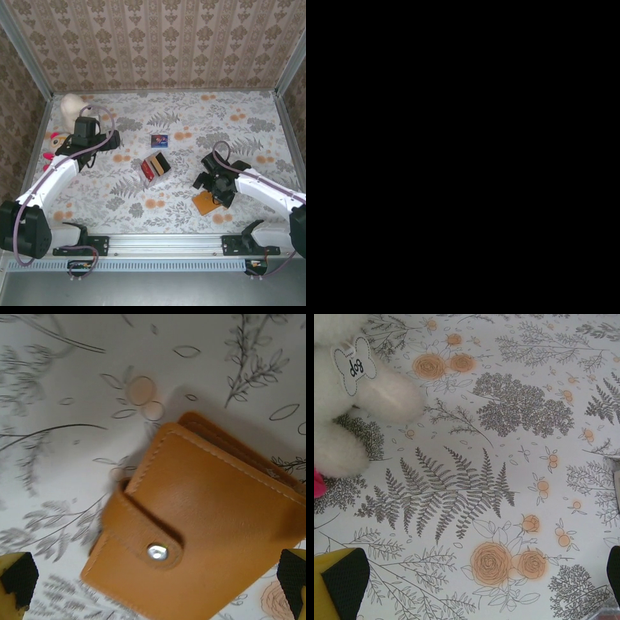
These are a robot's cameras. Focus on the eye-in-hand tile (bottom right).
**Question:** Camera-to-toy at column 321, row 397 range?
**Answer:** From the viewpoint of this photo, the toy at column 321, row 397 is 0.186 metres away.

**Question:** Camera-to-point at column 471, row 540 range?
**Answer:** From the viewpoint of this photo, the point at column 471, row 540 is 0.244 metres away.

**Question:** Camera-to-point at column 376, row 540 range?
**Answer:** From the viewpoint of this photo, the point at column 376, row 540 is 0.237 metres away.

**Question:** Camera-to-point at column 453, row 327 range?
**Answer:** From the viewpoint of this photo, the point at column 453, row 327 is 0.335 metres away.

**Question:** Camera-to-point at column 364, row 395 range?
**Answer:** From the viewpoint of this photo, the point at column 364, row 395 is 0.227 metres away.

